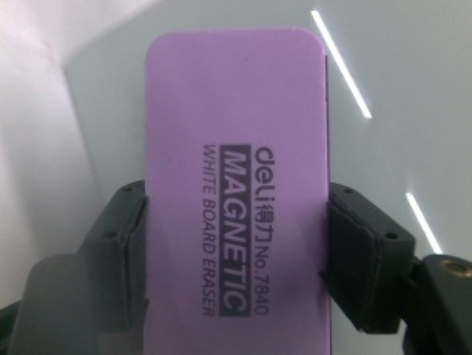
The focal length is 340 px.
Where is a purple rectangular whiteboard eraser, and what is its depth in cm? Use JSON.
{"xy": [236, 165], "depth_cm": 7.9}
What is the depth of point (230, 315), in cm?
7.7
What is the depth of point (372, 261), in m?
0.07
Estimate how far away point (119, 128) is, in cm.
13.9
